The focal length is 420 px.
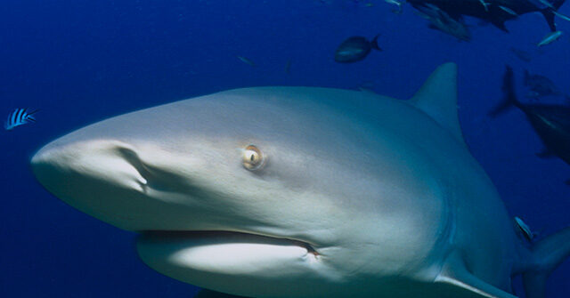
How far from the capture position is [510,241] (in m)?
2.84

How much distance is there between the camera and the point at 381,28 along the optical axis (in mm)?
31359

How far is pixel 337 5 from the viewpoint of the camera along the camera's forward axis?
30.1m

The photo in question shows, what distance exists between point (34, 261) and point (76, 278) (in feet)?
10.3

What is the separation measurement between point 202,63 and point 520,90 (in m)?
24.0

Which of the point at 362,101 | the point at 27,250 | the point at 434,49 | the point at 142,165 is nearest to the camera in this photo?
the point at 142,165

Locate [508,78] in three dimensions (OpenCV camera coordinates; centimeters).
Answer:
(322, -101, 599)

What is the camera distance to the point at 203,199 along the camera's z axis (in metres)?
1.17

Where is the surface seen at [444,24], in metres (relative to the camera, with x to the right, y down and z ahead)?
(2.35, -1.83, 6.12)

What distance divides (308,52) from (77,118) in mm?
17078

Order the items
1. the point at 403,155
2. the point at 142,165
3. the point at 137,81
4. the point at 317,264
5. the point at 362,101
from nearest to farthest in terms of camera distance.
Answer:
the point at 142,165 → the point at 317,264 → the point at 403,155 → the point at 362,101 → the point at 137,81

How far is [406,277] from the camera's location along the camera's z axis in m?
1.75

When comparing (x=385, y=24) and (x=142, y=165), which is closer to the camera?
(x=142, y=165)

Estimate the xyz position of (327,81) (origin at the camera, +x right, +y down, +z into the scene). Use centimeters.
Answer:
(259, -414, 2553)

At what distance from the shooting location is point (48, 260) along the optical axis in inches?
663

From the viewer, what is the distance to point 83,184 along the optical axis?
1.13 m

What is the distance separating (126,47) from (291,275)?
1457 inches

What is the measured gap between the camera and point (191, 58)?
3366cm

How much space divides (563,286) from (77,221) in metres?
21.0

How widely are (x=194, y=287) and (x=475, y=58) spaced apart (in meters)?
39.5

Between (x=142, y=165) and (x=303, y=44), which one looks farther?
(x=303, y=44)

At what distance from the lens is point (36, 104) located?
26.4 m

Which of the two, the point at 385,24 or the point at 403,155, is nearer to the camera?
the point at 403,155
